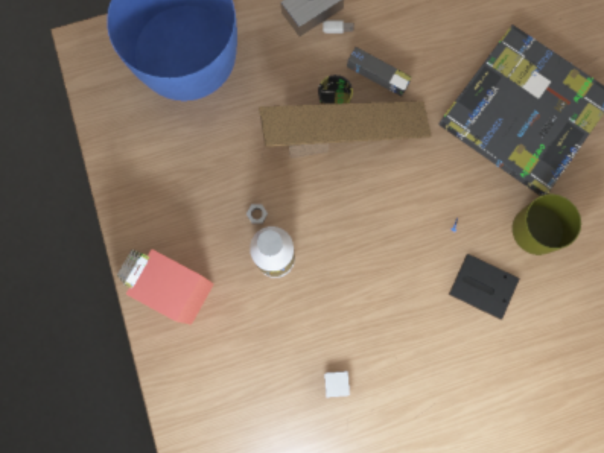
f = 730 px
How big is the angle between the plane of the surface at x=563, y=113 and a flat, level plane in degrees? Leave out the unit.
0
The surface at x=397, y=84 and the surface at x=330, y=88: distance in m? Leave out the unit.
0.098
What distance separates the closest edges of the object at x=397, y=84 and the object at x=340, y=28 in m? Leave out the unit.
0.034
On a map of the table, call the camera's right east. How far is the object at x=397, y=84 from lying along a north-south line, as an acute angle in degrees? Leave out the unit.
56
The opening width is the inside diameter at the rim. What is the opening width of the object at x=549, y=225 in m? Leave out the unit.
0.071
